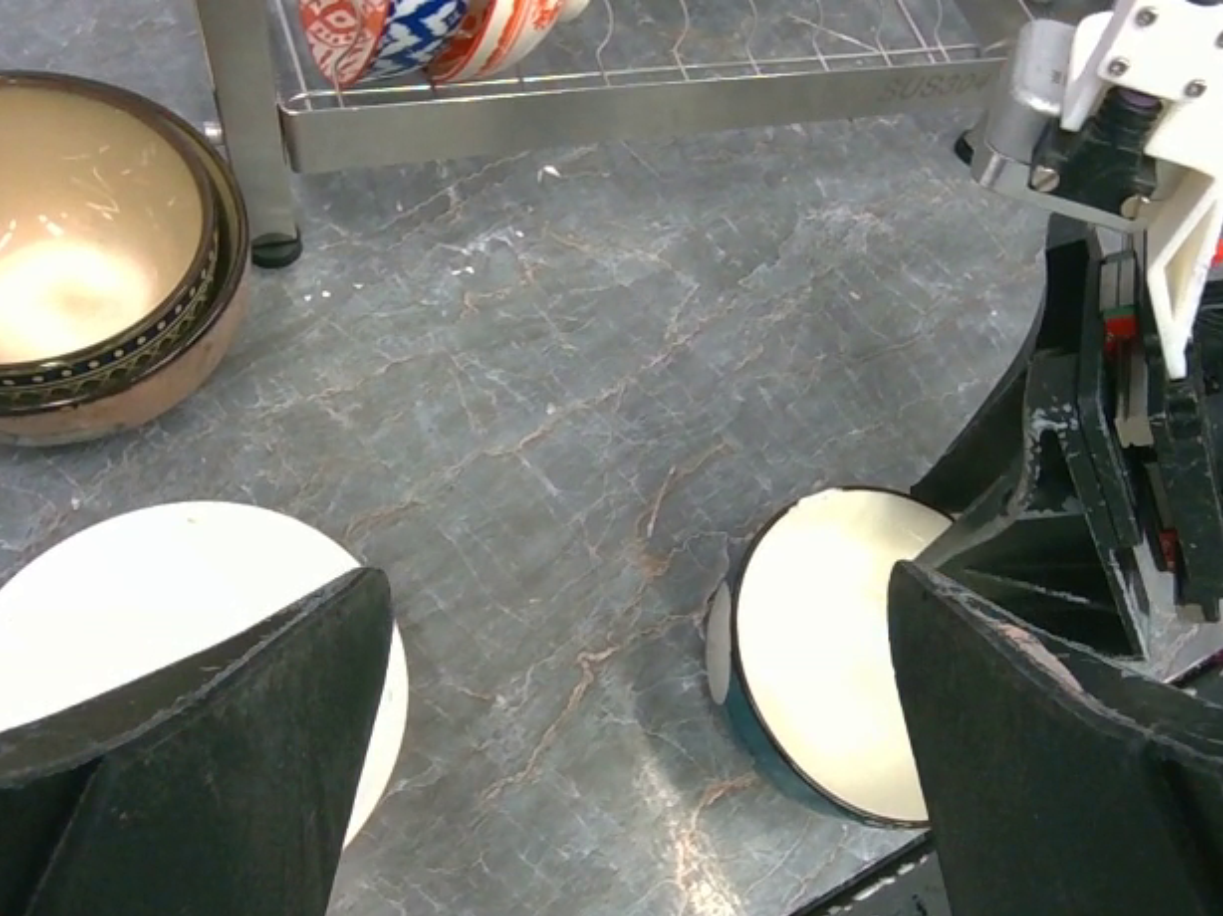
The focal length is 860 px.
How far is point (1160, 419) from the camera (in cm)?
19.4
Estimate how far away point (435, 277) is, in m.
0.370
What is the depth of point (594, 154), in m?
0.419
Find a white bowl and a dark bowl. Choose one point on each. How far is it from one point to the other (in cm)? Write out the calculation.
White bowl: pixel (148, 620), depth ≈ 24.9 cm
Dark bowl: pixel (835, 658), depth ≈ 28.4 cm
Difference in the image plane ≈ 20.8 cm
Depth difference = 28.4 - 24.9 = 3.5 cm
Straight-line distance = √(difference in the image plane² + depth difference²) = √(20.8² + 3.5²) = 21.1 cm
